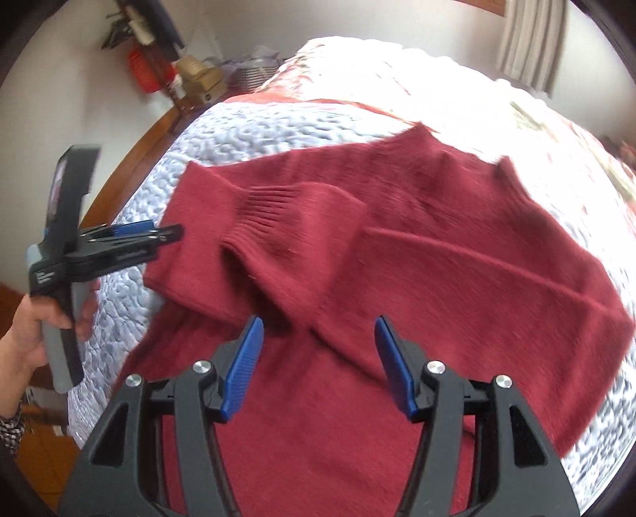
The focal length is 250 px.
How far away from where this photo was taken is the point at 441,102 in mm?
566

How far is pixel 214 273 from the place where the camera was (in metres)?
0.228

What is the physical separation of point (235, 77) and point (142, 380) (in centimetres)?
231.0

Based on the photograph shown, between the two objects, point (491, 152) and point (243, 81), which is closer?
point (491, 152)

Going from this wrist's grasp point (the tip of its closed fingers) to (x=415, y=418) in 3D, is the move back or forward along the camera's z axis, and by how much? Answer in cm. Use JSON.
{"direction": "back", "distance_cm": 6.7}

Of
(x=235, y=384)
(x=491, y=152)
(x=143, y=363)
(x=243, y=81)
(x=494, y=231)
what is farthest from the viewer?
(x=243, y=81)

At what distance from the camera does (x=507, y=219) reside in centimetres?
15.9

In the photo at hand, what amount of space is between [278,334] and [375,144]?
204 millimetres

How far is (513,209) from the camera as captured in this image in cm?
15.6

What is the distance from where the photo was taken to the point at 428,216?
192 millimetres

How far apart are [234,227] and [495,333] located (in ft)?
0.870

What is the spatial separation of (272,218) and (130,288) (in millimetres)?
221

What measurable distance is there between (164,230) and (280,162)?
14.4 cm

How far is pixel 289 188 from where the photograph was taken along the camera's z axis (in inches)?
9.04

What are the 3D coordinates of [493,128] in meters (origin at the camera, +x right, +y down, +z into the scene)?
(0.513, -0.393, 0.504)

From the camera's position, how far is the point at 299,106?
0.328 meters

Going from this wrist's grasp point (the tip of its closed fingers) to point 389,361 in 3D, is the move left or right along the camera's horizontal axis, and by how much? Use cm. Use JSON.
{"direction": "right", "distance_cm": 2.8}

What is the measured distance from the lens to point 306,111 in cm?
30.1

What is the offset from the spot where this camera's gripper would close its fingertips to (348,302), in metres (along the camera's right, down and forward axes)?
(0.023, -0.003, 0.069)

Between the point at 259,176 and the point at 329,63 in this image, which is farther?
the point at 329,63

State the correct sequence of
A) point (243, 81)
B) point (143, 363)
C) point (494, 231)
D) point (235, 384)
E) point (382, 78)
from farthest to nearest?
point (243, 81) → point (382, 78) → point (143, 363) → point (494, 231) → point (235, 384)

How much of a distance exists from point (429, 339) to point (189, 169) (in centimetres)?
31.6

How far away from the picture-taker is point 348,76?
66.2 cm

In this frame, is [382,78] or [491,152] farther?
[382,78]

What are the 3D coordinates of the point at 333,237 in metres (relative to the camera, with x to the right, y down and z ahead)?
(0.012, -0.020, 0.207)

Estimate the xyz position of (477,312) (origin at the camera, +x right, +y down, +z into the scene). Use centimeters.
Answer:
(12.8, 4.1, 16.5)

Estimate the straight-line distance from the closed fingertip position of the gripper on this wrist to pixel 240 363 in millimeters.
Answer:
55
